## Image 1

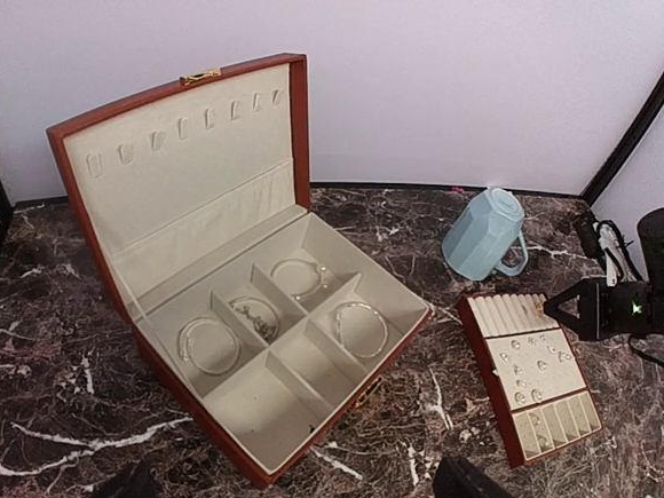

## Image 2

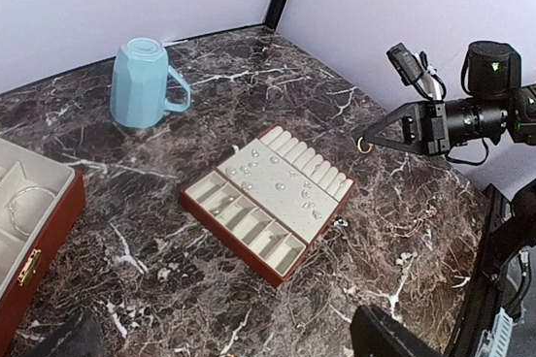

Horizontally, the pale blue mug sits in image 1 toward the right.
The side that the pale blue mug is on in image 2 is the left.
